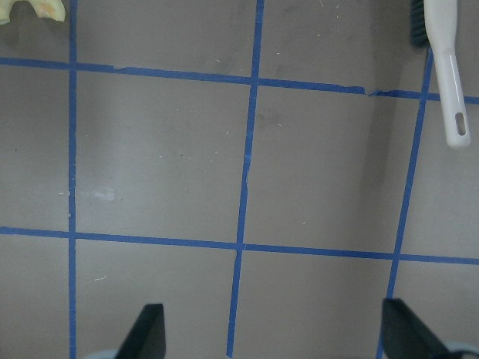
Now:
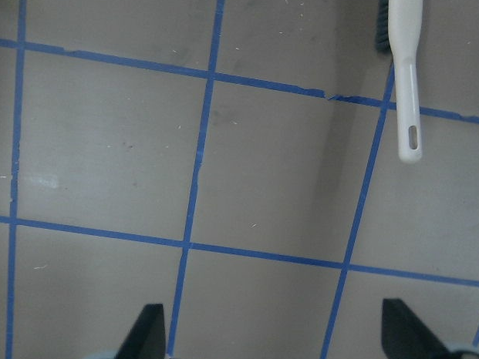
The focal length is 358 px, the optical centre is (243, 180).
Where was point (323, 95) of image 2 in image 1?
[363, 92]
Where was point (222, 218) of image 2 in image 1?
[272, 218]
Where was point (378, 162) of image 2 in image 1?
[421, 152]
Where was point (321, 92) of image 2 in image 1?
[361, 88]
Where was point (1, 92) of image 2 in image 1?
[57, 112]
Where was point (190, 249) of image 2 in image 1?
[243, 251]
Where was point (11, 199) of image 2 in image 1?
[70, 215]
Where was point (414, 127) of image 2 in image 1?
[460, 114]
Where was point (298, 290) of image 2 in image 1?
[350, 284]
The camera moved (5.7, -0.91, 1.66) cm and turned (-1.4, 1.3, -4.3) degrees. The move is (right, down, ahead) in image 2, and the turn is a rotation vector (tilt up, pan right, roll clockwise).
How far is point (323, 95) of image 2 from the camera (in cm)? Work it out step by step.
Same point in image 1: (363, 92)
Lens distortion: small
Corrected for the turn = (363, 92) rotated by (1.4, -1.3, 4.3) degrees = (361, 92)
Disparity in x = 361 − 323 = 38 px
Pixels from centre = 361 − 243 = 118 px
Depth = (focal length × move right − pixels from centre × move ahead) / disparity = (358 × 5.7 − 118 × 1.66) / 38 = (2040.6 − 195.88) / 38 = 1844.72 / 38 = 48.5 cm
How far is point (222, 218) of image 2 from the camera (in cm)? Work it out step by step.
Same point in image 1: (272, 218)
Lens distortion: small
Corrected for the turn = (272, 218) rotated by (1.4, -1.3, 4.3) degrees = (261, 211)
Disparity in x = 261 − 222 = 39 px
Pixels from centre = 261 − 243 = 18 px
Depth = (focal length × move right − pixels from centre × move ahead) / disparity = (358 × 5.7 − 18 × 1.66) / 39 = (2040.6 − 29.88) / 39 = 2010.72 / 39 = 51.6 cm
